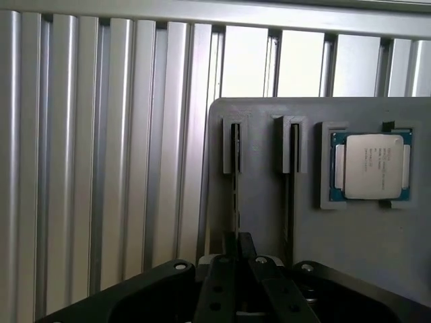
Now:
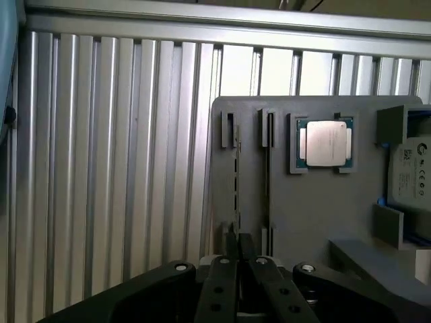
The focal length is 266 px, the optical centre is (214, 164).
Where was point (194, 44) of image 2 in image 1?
[184, 25]
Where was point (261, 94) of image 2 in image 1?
[279, 94]
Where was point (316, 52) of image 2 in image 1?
[357, 36]
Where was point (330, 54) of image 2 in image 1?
[377, 39]
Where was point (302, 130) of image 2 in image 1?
[338, 147]
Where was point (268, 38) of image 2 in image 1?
[290, 17]
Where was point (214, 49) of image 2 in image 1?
[213, 31]
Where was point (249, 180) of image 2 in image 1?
[261, 215]
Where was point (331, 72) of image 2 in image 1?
[378, 62]
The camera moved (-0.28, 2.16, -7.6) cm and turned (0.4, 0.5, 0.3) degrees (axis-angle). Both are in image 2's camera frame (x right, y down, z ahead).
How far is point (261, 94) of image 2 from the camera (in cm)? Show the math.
Same point in image 1: (279, 94)
Lens distortion: small
With the camera's turn undone = (279, 94) rotated by (-0.4, -0.5, -0.3) degrees = (276, 96)
Parallax in x = 276 - 261 = 15 px
Pixels from centre = 276 - 214 = 62 px
Depth = (focal length * move right - pixels from centre * move ahead) / parallax = (266 * (-0.28) - 62 * (-7.6)) / 15 = (-74.48 - (-471.2)) / 15 = 396.72 / 15 = 26.4 cm
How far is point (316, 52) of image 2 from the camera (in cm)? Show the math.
Same point in image 1: (357, 36)
Lens distortion: small
With the camera's turn undone = (357, 36) rotated by (-0.4, -0.5, -0.3) degrees = (353, 38)
Parallax in x = 353 - 316 = 37 px
Pixels from centre = 353 - 214 = 139 px
Depth = (focal length * move right - pixels from centre * move ahead) / parallax = (266 * (-0.28) - 139 * (-7.6)) / 37 = (-74.48 - (-1056.4)) / 37 = 981.92 / 37 = 26.5 cm
